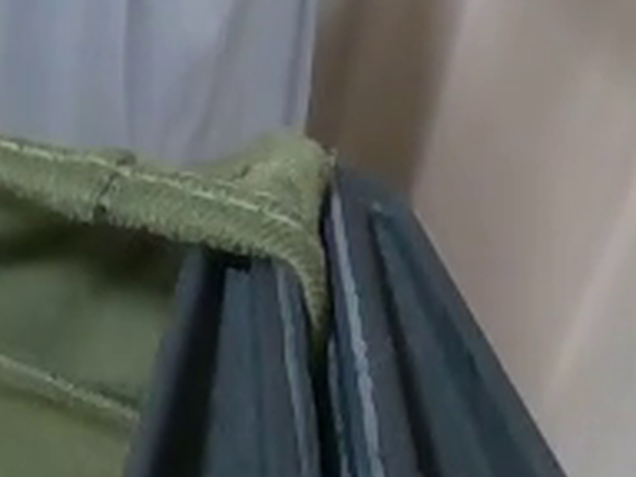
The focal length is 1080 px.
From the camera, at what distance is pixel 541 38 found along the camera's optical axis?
60.6 cm

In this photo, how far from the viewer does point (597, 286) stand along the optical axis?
0.667 meters

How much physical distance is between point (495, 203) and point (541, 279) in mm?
57

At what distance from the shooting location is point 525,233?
66.8 cm

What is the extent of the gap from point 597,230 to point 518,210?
0.047 meters

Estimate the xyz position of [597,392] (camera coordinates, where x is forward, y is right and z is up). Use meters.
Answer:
(0.696, 0.174, -0.097)

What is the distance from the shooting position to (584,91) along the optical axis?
0.610 m

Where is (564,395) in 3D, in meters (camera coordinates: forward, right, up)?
(0.710, 0.157, -0.101)

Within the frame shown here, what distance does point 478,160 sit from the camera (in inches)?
25.90

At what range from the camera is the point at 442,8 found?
625 mm

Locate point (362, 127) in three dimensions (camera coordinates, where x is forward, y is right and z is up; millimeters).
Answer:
(685, 27, 70)

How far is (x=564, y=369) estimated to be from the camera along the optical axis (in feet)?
2.304

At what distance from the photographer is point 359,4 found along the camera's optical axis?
0.650 metres

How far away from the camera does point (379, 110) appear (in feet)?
2.213
